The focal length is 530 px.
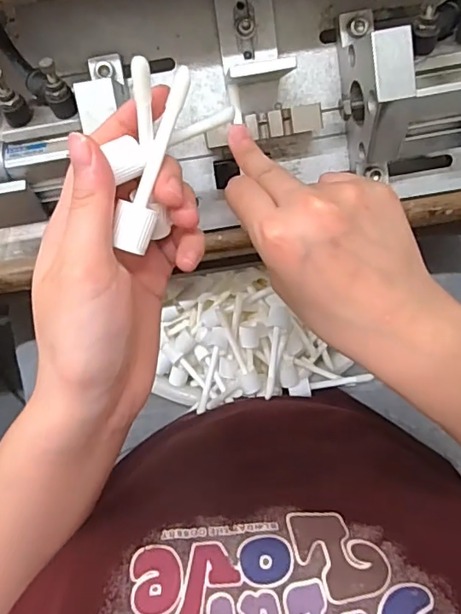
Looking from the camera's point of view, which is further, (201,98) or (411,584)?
(201,98)

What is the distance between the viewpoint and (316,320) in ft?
0.842

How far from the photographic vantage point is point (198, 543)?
0.780ft

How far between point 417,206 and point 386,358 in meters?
0.156

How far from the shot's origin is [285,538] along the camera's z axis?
238 mm

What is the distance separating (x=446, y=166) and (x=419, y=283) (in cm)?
14.7

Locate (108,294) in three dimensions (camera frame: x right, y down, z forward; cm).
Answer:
(-4.8, -0.6, 20.3)

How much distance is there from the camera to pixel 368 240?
0.782 ft

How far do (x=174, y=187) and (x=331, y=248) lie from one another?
7.4cm

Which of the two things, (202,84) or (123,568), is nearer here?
(123,568)

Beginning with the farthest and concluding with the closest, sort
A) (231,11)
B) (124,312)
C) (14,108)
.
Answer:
(231,11) → (14,108) → (124,312)

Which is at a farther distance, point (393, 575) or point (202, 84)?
point (202, 84)

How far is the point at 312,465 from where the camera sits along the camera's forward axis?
311mm

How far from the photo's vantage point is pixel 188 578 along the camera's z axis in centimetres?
22.4

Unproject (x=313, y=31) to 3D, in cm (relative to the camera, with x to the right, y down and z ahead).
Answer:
(5.2, -17.5, 31.7)

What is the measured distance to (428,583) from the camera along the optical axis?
215 mm

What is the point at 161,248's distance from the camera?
0.259m

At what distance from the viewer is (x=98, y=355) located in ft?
0.668

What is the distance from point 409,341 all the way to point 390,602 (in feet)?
0.332

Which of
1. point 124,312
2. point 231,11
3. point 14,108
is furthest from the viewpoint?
point 231,11

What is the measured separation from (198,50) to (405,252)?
184mm

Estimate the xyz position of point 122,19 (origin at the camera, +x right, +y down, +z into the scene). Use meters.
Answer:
(-0.070, -0.186, 0.316)

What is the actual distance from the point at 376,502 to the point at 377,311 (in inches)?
3.87
